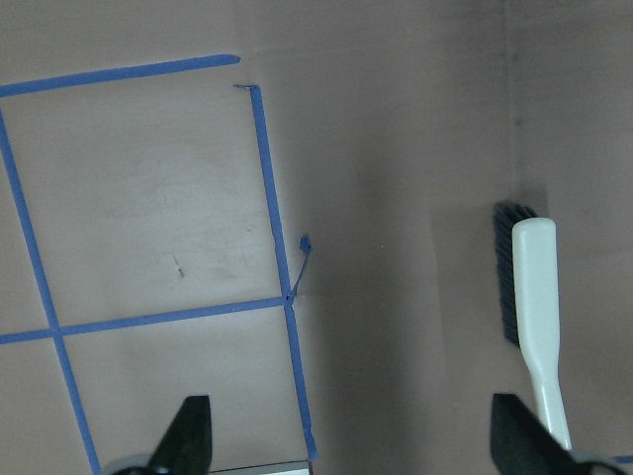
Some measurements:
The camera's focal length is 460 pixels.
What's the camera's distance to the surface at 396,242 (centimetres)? 46.5
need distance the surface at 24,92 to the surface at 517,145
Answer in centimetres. 46.8
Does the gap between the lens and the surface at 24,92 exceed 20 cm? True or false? true
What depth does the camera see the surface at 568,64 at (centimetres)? 43.3
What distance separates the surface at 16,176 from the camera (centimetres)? 43.6
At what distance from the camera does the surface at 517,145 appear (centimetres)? 44.8
